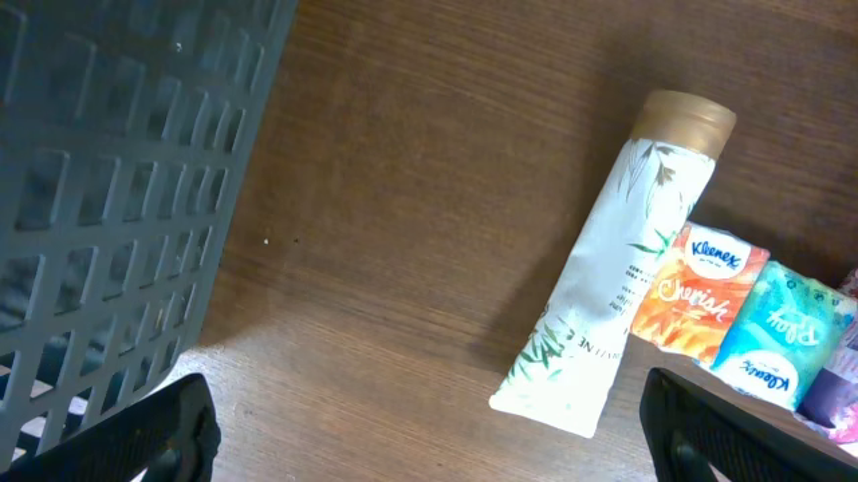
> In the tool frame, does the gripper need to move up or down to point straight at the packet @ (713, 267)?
down
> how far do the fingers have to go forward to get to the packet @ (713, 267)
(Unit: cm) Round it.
15 cm
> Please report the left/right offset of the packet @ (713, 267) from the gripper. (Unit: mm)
166 mm to the right
